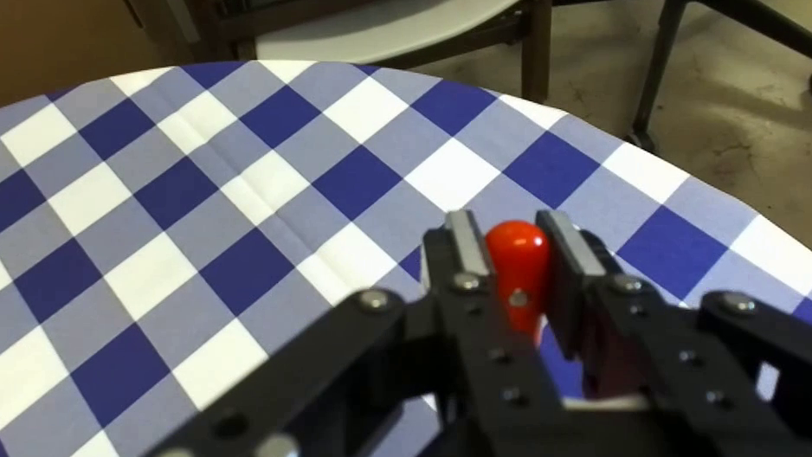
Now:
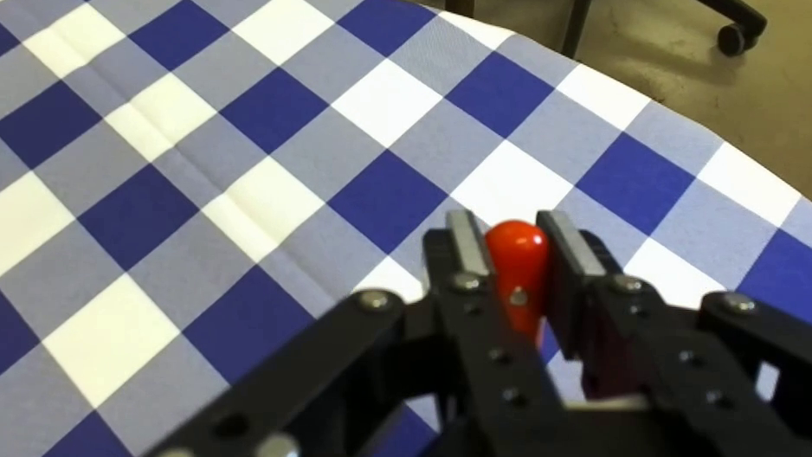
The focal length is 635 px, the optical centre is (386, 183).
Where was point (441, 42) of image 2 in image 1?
[500, 123]
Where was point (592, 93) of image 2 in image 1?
[635, 169]
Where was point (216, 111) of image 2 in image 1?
[309, 183]
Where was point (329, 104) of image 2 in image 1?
[402, 177]
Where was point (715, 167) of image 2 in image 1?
[747, 239]
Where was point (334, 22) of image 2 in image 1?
[408, 106]
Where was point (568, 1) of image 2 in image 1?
[648, 49]
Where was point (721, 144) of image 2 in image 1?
[755, 217]
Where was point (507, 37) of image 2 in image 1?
[560, 118]
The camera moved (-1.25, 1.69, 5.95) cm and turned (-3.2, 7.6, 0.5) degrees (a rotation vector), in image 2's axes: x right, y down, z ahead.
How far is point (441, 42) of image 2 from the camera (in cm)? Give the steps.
In image 1: (500, 123)
Lens distortion: small
Without the rotation = (500, 123) rotated by (3.2, -7.6, -0.5) degrees = (414, 87)
Parallax in y = 87 - 42 = 45 px
Pixels from centre = 87 - 183 = -96 px
Depth = (focal length · move down - pixels from centre · move ahead) / parallax = (635 · 1.69 - (-96) · 5.95) / 45 = (1073.15 - (-571.2)) / 45 = 1644.35 / 45 = 36.5 cm
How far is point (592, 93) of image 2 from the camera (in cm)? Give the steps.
In image 1: (635, 169)
Lens distortion: small
Without the rotation = (635, 169) rotated by (3.2, -7.6, -0.5) degrees = (542, 133)
Parallax in x = 542 - 592 = -50 px
Pixels from centre = 542 - 386 = 156 px
Depth = (focal length · move right - pixels from centre · move ahead) / parallax = (635 · (-1.25) - 156 · 5.95) / (-50) = (-793.75 - 928.2) / (-50) = -1721.95 / (-50) = 34.4 cm
